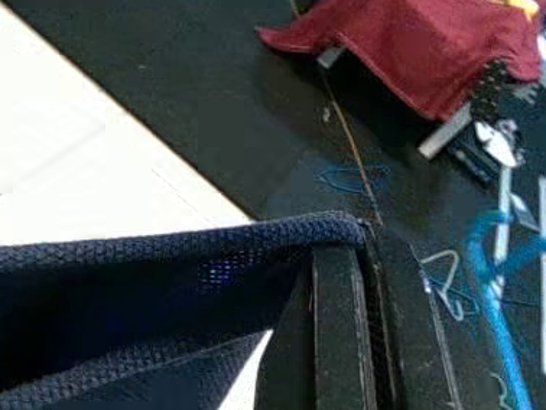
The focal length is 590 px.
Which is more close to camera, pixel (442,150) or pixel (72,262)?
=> Pixel (72,262)
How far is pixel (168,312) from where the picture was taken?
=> 4.0 inches
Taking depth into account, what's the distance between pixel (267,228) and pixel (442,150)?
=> 68.4 inches
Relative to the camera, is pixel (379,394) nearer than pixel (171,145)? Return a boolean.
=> True
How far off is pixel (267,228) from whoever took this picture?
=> 3.7 inches
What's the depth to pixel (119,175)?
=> 42.1 inches
